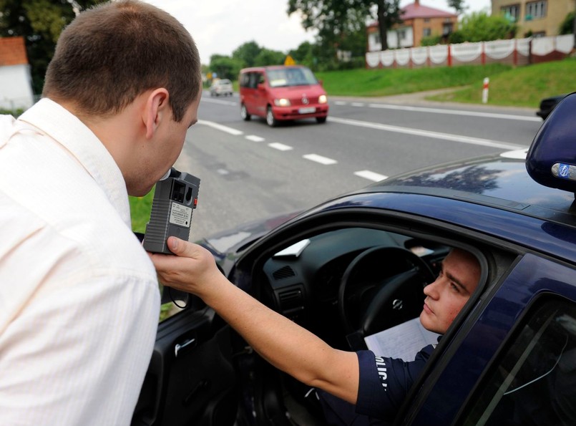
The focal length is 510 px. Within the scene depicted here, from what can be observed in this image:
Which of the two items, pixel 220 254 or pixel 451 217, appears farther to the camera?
pixel 220 254

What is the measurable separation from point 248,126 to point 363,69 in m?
24.4

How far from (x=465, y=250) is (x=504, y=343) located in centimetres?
36

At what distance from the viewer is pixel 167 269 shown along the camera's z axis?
1362mm

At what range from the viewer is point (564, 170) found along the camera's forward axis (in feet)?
3.79

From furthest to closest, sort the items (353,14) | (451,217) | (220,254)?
(353,14)
(220,254)
(451,217)

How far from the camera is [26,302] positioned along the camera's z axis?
0.86m

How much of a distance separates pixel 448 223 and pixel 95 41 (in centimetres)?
102

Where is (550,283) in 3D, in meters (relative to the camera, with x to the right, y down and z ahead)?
(0.58, 0.15, 1.12)

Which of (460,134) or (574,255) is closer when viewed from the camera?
(574,255)

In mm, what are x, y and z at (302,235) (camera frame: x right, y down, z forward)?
(56, 89, 1985)

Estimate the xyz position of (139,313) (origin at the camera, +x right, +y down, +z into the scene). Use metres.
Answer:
(-0.27, 0.18, 0.92)

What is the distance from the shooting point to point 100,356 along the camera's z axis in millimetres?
867

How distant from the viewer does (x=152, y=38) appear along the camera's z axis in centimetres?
123

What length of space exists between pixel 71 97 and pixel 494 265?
43.7 inches

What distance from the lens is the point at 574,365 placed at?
113 cm

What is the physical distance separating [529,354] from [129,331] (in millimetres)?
888

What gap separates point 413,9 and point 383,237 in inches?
3080

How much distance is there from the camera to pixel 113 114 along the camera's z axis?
1.19 m

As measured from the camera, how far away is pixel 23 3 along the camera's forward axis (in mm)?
37656

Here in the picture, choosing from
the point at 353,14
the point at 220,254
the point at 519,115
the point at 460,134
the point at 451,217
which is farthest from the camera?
the point at 353,14

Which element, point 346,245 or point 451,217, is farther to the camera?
point 346,245

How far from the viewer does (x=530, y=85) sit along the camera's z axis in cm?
1767
